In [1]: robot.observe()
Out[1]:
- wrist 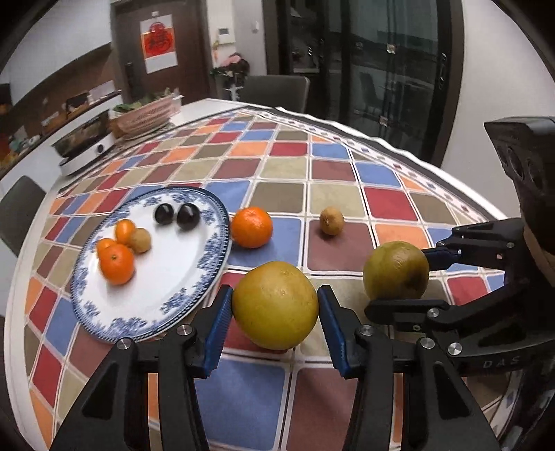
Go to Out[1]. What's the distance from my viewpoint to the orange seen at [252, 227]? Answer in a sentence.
The image puts the orange seen at [252, 227] at a depth of 0.188 meters.
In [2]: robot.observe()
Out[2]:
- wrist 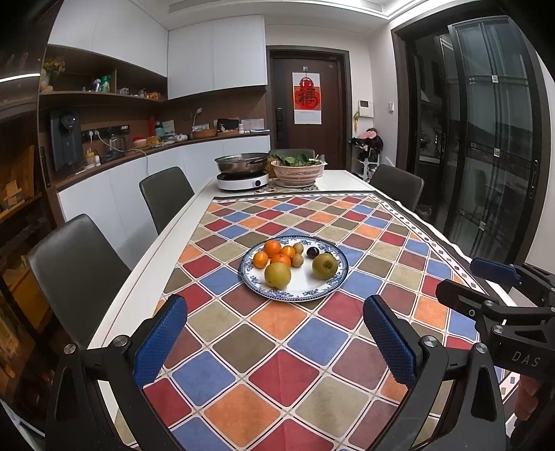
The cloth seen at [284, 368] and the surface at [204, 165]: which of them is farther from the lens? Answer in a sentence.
Comparing the surface at [204, 165] and the cloth seen at [284, 368], the more distant object is the surface at [204, 165].
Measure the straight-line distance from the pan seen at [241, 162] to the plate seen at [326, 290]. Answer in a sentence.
The distance from the pan seen at [241, 162] to the plate seen at [326, 290] is 0.703 meters.
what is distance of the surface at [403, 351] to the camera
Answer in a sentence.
Looking through the camera, the surface at [403, 351] is about 0.063 meters away.
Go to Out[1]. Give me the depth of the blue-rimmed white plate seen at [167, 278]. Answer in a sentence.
In camera coordinates, the blue-rimmed white plate seen at [167, 278] has a depth of 0.183 meters.
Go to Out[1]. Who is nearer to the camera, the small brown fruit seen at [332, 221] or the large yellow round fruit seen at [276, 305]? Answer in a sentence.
Comparing the small brown fruit seen at [332, 221] and the large yellow round fruit seen at [276, 305], the smaller distance from the camera belongs to the large yellow round fruit.
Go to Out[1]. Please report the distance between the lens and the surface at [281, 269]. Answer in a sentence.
The range from the camera to the surface at [281, 269] is 0.114 meters.
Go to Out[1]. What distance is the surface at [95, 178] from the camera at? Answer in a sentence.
In camera coordinates, the surface at [95, 178] has a depth of 0.388 meters.
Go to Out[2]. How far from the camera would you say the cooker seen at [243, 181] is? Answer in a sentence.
The z-distance from the camera to the cooker seen at [243, 181] is 0.896 meters.
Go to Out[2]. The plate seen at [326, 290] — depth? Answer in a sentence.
The camera is separated from the plate seen at [326, 290] by 0.354 meters.
